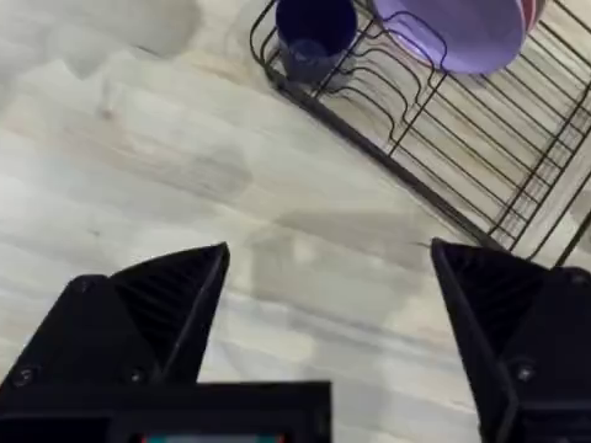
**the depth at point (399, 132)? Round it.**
about 53 centimeters

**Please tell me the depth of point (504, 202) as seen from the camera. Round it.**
about 54 centimeters

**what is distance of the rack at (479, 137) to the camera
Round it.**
about 54 centimeters

